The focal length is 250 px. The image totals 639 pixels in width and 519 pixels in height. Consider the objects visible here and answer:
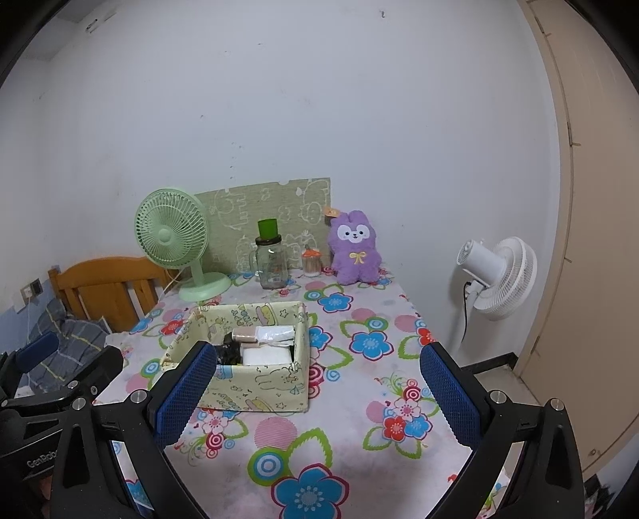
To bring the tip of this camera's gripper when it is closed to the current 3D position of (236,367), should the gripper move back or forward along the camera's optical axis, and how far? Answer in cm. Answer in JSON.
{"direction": "forward", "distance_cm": 13.9}

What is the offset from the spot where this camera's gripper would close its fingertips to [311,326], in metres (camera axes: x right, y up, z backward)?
(-0.014, -0.074, -0.375)

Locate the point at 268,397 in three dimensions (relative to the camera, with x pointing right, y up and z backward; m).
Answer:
(-0.064, -0.161, -0.287)

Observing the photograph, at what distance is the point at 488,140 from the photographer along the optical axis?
638 millimetres

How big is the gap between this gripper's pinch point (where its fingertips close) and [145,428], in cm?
9.7

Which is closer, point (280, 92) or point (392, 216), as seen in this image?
point (280, 92)

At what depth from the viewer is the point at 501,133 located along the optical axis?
0.622m

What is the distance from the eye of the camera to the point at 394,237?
0.781 meters

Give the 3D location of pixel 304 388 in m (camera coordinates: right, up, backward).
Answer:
(-0.016, -0.146, -0.289)

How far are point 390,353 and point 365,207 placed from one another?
1.590ft

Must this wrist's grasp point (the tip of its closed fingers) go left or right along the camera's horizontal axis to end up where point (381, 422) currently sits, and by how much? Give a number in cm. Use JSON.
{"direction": "right", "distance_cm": 8.4}

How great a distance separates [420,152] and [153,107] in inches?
36.21

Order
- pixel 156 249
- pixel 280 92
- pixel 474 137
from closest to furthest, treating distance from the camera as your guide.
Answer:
1. pixel 156 249
2. pixel 280 92
3. pixel 474 137

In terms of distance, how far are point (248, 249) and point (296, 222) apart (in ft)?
0.594

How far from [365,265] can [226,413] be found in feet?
1.619

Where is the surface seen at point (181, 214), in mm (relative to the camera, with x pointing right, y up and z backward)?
(-323, 140, -510)

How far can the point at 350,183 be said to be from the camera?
0.713m

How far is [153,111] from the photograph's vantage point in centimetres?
56.9

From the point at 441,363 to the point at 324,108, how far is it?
2.461 ft

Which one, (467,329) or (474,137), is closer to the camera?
(474,137)

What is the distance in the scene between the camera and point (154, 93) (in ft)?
1.764

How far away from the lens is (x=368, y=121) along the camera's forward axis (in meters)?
0.634

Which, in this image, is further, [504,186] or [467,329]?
[467,329]

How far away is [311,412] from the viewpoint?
30.7 cm

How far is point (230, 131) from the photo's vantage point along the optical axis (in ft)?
2.075

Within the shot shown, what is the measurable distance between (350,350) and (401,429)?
0.598ft

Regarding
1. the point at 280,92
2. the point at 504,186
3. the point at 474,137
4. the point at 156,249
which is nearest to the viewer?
the point at 156,249
